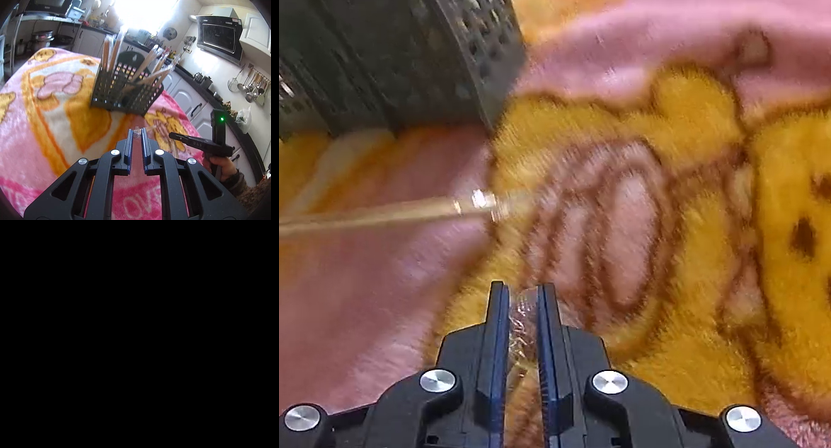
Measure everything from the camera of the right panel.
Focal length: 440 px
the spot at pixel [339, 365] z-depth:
15 cm
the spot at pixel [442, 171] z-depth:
20 cm
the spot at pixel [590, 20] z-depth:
23 cm
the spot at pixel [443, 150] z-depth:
20 cm
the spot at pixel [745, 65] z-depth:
18 cm
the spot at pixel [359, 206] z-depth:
20 cm
